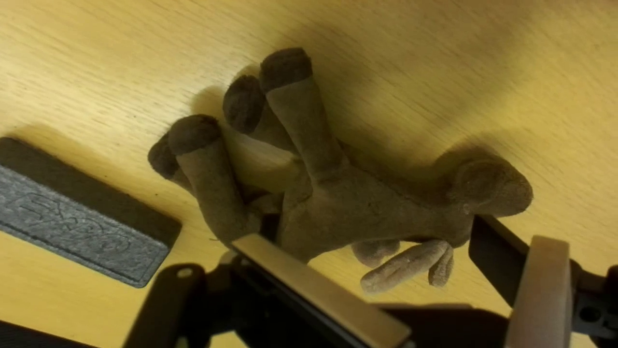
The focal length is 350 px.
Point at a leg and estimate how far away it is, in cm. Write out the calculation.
Pixel: (288, 85)
Opposite edges: (277, 51), (323, 179)
Size in the image = sqrt((323 - 277)^2 + (179 - 51)^2) = 136 px
Physical size: about 7.2 cm
Distance = focal length * physical size / size in the image = 350 * 7.2 / 136 = 18.5 cm
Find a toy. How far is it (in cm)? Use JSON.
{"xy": [346, 206], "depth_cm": 19.9}
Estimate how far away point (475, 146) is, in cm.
24.5
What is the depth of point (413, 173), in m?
0.254
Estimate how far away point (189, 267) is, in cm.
10.4
